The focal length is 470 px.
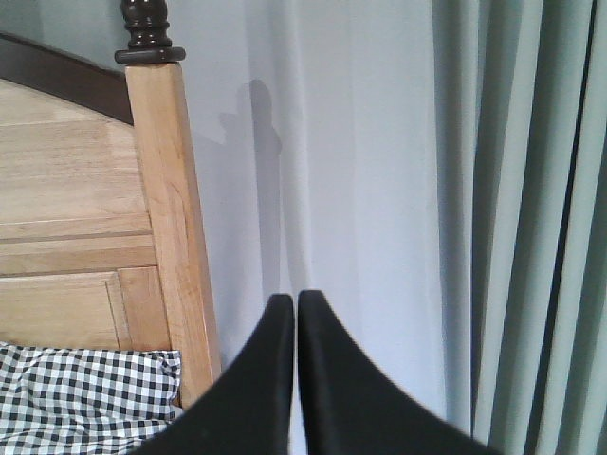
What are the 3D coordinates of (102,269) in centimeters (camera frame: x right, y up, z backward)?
(-29.5, -9.5, -72.8)

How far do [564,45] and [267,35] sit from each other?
50.6 cm

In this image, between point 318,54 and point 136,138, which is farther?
point 318,54

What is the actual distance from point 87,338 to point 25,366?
9.4 centimetres

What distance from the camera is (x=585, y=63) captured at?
810 millimetres

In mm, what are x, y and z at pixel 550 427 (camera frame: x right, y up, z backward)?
(555, -478, -1029)

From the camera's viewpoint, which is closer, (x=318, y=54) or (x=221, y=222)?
(x=318, y=54)

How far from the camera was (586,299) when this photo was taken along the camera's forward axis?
3.275ft

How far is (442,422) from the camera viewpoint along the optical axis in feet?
0.216

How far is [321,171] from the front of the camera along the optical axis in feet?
2.572

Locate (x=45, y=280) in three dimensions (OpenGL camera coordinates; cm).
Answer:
(-38.6, -11.2, -73.4)

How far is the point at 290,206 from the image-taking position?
2.611 ft

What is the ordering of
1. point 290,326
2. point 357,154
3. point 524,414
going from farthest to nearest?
point 524,414 > point 357,154 > point 290,326

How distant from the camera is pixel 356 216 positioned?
0.821m

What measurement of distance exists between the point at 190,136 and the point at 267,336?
0.638 meters

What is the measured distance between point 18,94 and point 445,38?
0.667 metres

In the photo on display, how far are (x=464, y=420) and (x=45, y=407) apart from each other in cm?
82.1

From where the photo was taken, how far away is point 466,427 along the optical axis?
3.388ft

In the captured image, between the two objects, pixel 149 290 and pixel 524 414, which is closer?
pixel 149 290

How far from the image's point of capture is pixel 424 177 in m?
0.788

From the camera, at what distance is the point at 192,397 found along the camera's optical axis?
0.779 metres

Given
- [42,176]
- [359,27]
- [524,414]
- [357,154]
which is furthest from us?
[524,414]

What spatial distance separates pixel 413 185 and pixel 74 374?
61.6 cm
